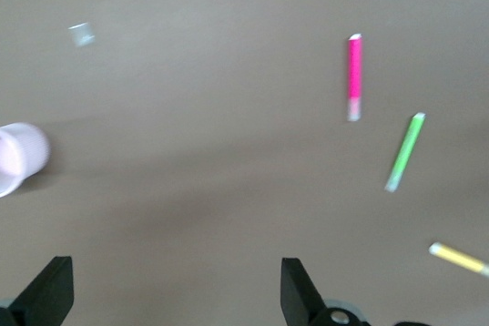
Relative to the gripper's current aim, how far over and up or down is the small pale scrap at (83, 36)? In centimetres, please. Tell me briefly.
The move is 16.1 cm left and 17.0 cm up.
How far off is the small pale scrap at (83, 36) from whoever took this picture? In centimetres, please. Tell me briefly.
The camera is 51.3 cm from the small pale scrap at (83, 36).
